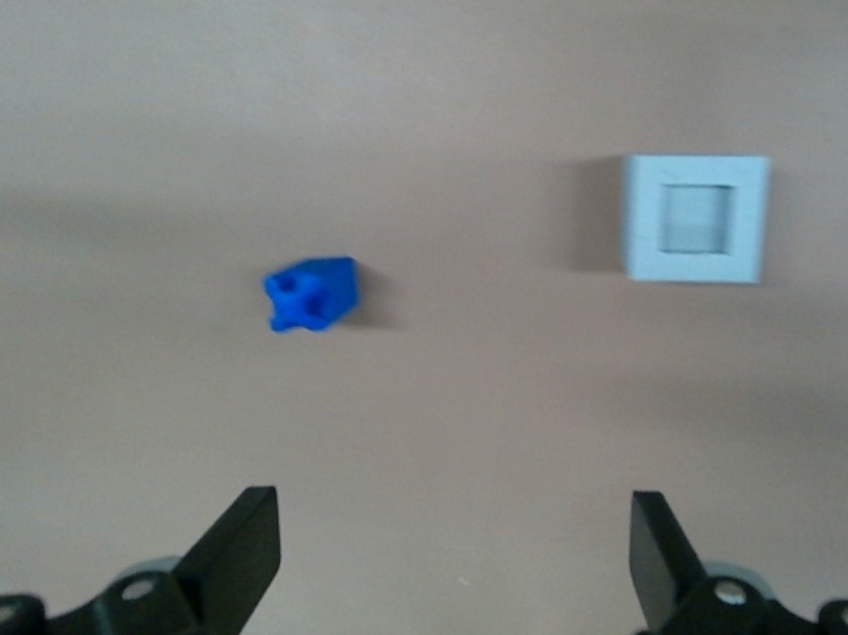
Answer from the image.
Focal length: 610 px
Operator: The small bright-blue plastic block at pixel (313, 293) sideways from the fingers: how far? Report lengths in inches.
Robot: left 5.5 inches
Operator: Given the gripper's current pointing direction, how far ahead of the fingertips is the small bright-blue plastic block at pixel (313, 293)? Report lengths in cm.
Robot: 31.5 centimetres
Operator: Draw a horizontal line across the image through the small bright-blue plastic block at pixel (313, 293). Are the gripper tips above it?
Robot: no
